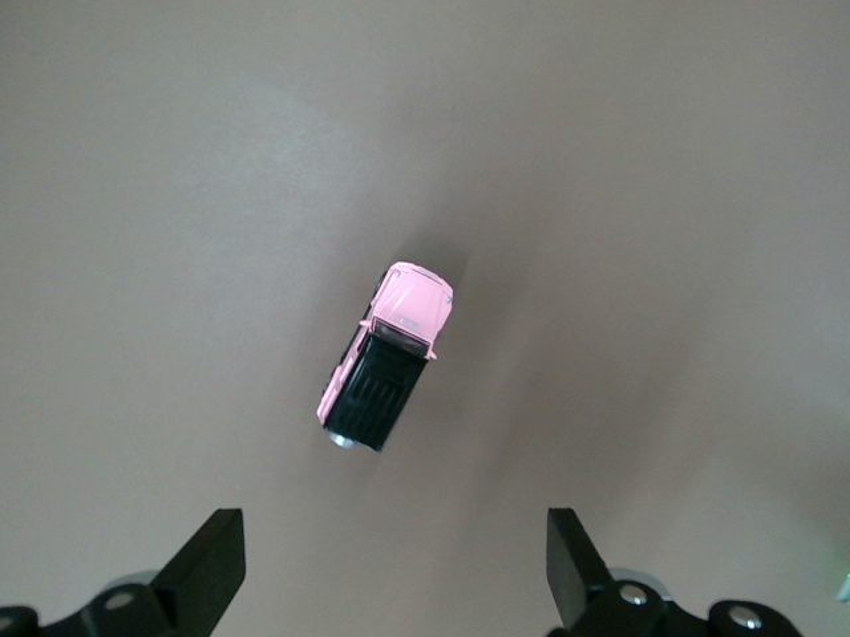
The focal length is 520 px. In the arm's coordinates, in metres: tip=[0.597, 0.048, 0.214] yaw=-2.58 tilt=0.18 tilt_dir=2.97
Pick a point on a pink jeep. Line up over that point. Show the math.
Pink jeep: pixel (391, 348)
Where the gripper would land: (376, 366)
Error right in the picture ≈ 0.009 m
Error up in the picture ≈ 0.011 m
Picture right, in the arm's axes = (cos(yaw), sin(yaw)) = (cos(-2.58), sin(-2.58)) = (-0.846, -0.533)
Picture up, in the arm's axes = (-sin(yaw), cos(yaw)) = (0.533, -0.846)
Move = error right * picture right + error up * picture up = 0.009 * (-0.846, -0.533) + 0.011 * (0.533, -0.846) = (-0.002, -0.014) m
New position = tip + move = (0.597, 0.048) + (-0.002, -0.014) = (0.595, 0.034) m
Length of the move = sqrt((-0.002)^2 + (-0.014)^2) = 0.014 m
Lined up before the move (within 0.02 m)? 0.014 < 0.02, so yes
